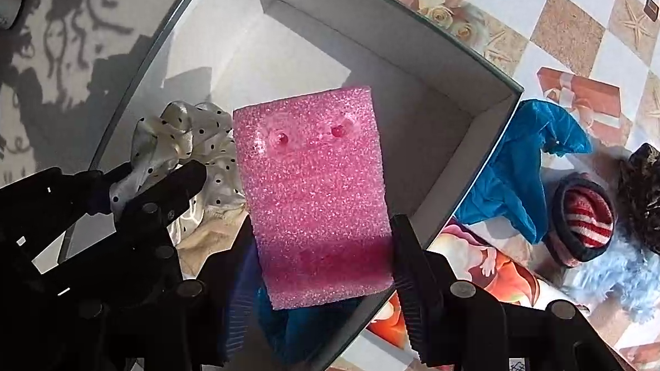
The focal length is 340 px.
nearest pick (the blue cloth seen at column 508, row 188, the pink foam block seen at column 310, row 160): The pink foam block.
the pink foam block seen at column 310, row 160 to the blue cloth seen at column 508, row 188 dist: 6 inches.
